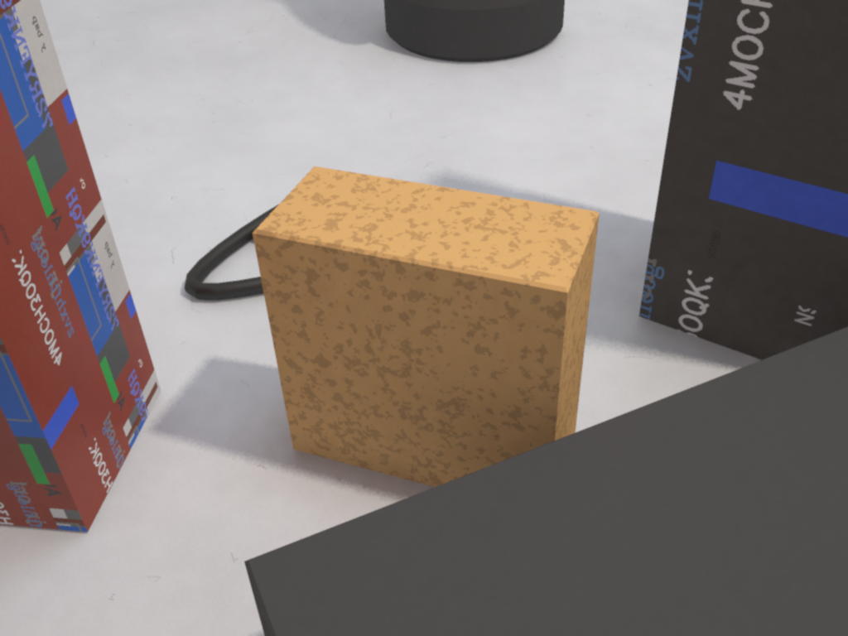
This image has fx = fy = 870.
Can you measure the spot at pixel <272, 325> to the box at pixel <425, 321>? Use centimeters. Just the number. Answer: 4.6
Could you estimate how much farther the spot at pixel <594, 52> is from the camera than the box at pixel <425, 321>? Use centimeters. Just the number. Answer: 28.2
What's the as-the-crow-flies distance from the spot at pixel <597, 280> to the spot at pixel <448, 519>? Use centimeters. Just the number. Answer: 16.6
